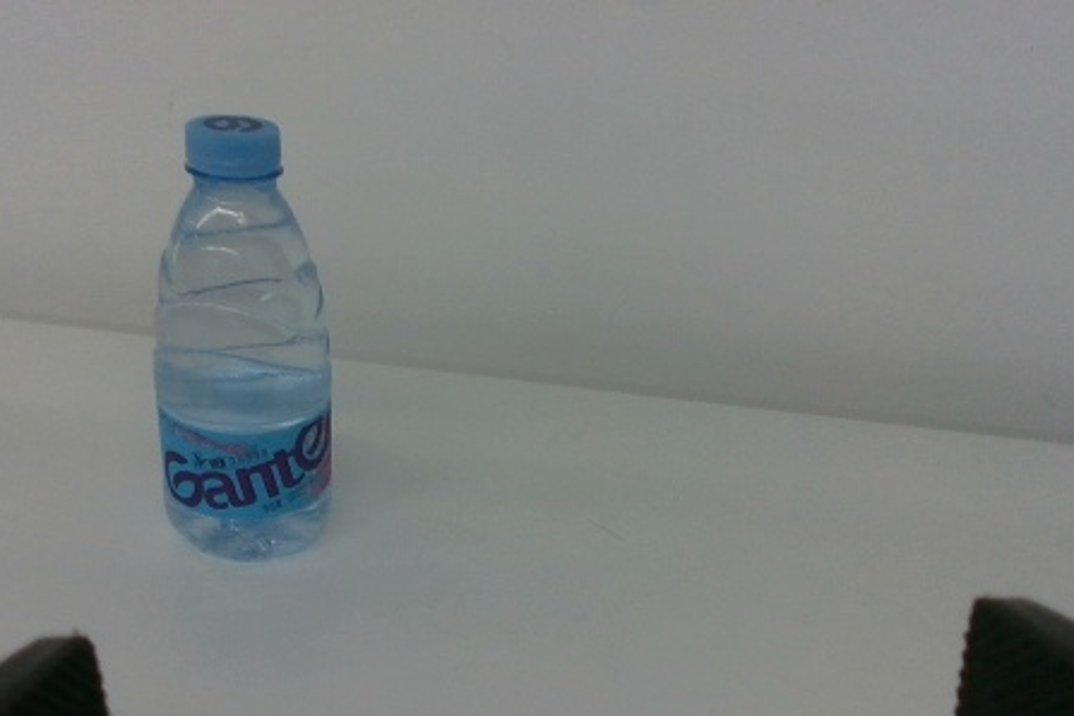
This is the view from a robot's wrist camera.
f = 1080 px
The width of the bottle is 6.1 centimetres.
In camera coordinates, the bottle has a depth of 38.7 centimetres.
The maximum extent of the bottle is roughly 16.3 centimetres.
